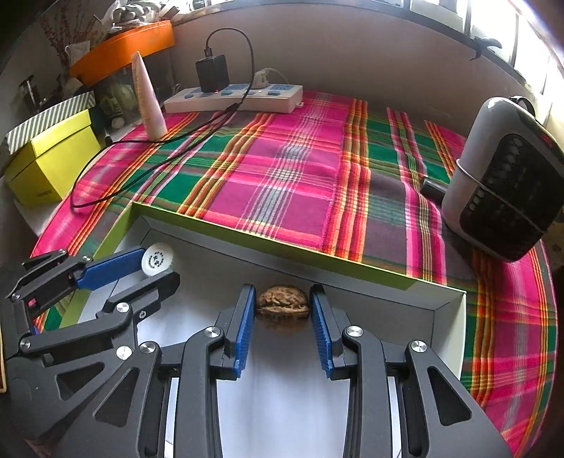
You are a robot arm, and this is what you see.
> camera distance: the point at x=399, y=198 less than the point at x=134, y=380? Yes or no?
no
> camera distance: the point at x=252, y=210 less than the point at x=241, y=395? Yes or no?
no
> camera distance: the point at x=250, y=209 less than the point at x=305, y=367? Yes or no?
no
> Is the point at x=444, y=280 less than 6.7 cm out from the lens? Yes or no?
no
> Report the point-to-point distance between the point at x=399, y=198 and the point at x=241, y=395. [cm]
19.8 cm
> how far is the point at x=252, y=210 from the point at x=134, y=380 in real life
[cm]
14.6 cm
